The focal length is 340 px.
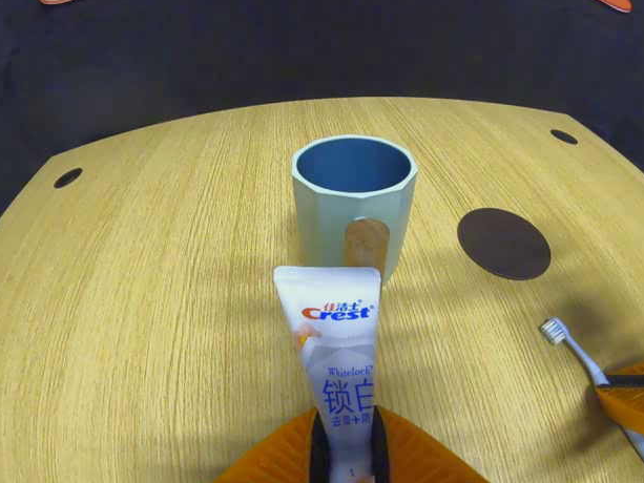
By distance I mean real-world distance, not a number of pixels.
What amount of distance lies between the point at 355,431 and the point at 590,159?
1.924 feet

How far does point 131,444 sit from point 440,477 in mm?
198

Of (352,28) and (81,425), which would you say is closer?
(81,425)

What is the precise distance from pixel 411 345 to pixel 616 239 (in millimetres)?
298

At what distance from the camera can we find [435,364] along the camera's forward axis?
0.642 ft

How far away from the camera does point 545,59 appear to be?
440 millimetres

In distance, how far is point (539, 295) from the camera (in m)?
0.230

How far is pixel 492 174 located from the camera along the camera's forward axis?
364 millimetres

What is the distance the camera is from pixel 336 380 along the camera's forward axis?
0.356 ft

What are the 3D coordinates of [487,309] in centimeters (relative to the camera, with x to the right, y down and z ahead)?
(12.4, 5.5, 22.5)

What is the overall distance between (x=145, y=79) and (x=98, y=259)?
1.247ft

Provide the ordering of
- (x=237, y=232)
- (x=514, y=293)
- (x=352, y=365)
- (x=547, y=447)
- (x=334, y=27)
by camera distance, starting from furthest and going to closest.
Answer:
(x=334, y=27) > (x=237, y=232) > (x=514, y=293) > (x=547, y=447) > (x=352, y=365)

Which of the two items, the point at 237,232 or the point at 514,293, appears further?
the point at 237,232

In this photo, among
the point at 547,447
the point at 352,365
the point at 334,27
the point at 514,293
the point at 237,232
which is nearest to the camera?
the point at 352,365

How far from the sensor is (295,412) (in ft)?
0.582

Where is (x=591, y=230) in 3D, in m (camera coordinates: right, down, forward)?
(0.298, -0.026, 0.288)

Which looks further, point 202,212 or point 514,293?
point 202,212

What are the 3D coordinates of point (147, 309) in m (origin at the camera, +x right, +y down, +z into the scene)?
(-0.142, 0.057, 0.241)

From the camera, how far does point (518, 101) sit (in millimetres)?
546

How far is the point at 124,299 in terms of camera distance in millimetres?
249

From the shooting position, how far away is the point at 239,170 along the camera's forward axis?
39.0 centimetres

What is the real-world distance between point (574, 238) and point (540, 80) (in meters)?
0.452

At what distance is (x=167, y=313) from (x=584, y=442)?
1.080 ft
